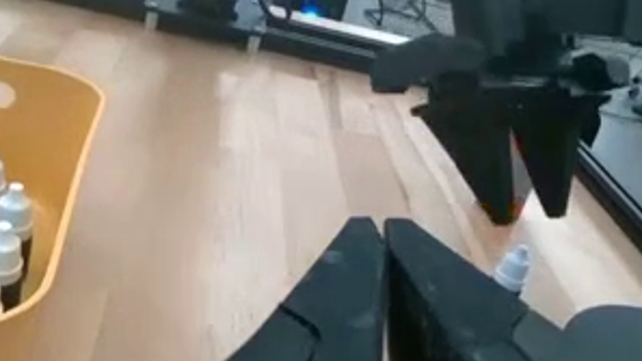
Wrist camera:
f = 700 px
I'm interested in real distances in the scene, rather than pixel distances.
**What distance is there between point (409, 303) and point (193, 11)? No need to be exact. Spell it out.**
Sixty-seven centimetres

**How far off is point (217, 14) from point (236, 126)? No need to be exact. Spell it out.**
Twenty-two centimetres

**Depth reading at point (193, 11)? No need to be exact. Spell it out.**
Seventy-two centimetres

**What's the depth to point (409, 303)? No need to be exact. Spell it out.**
Nine centimetres

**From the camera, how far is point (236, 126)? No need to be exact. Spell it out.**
Fifty-six centimetres

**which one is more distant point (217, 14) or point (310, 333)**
Point (217, 14)

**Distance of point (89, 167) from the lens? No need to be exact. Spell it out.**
Forty-four centimetres

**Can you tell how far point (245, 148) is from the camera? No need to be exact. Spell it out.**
Fifty-three centimetres

